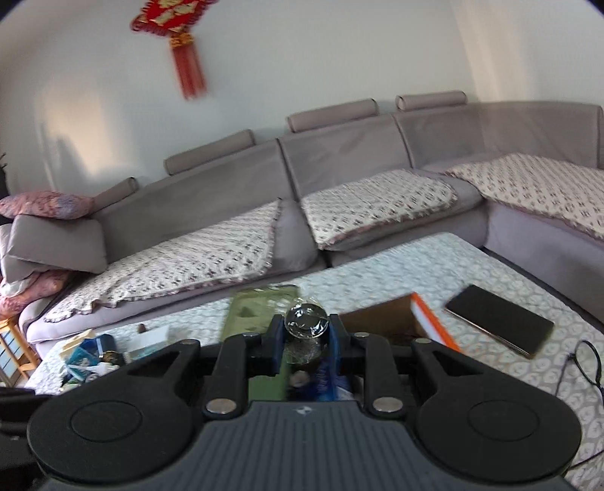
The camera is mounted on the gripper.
> Need depth of point (326, 278) from the camera. Round it.
Approximately 54 cm
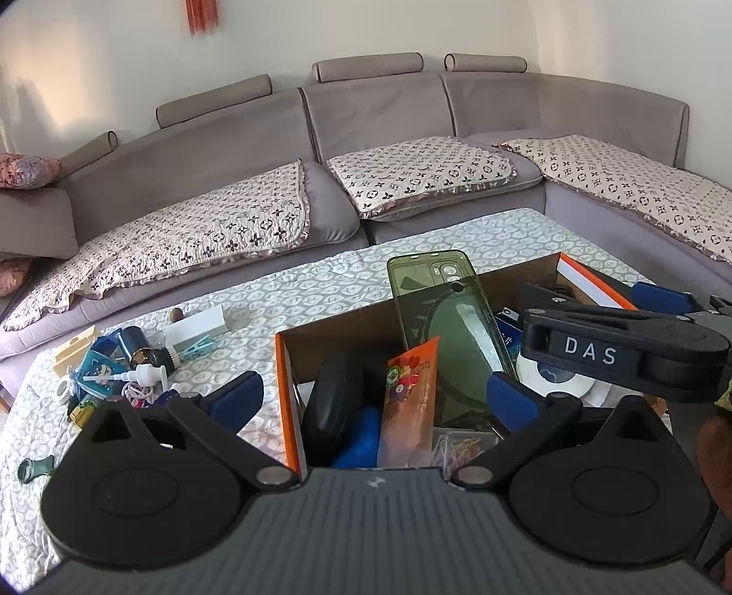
> Need depth of point (278, 369) from the camera. Round it.
Approximately 24 cm
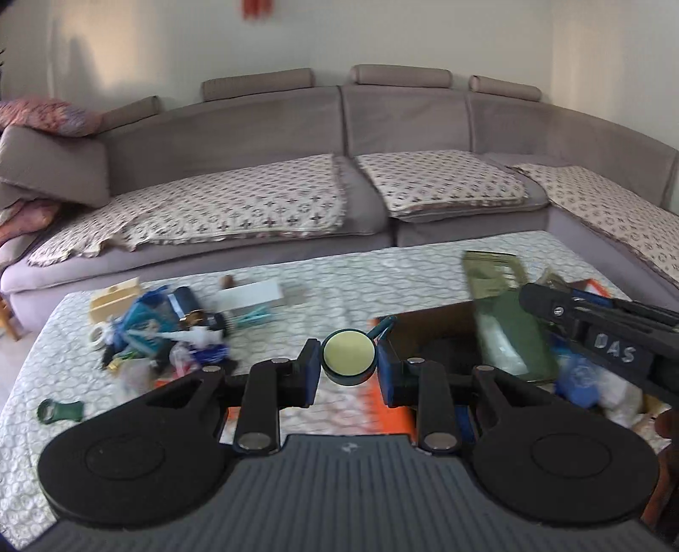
> Need depth of point (454, 308) from the camera. Round it.
Approximately 30 cm
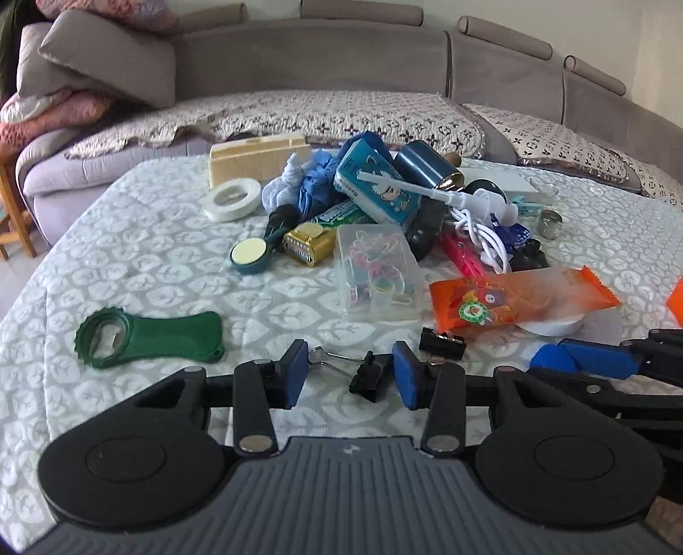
> Need depth of point (551, 45) from the camera. Round it.
Approximately 122 cm
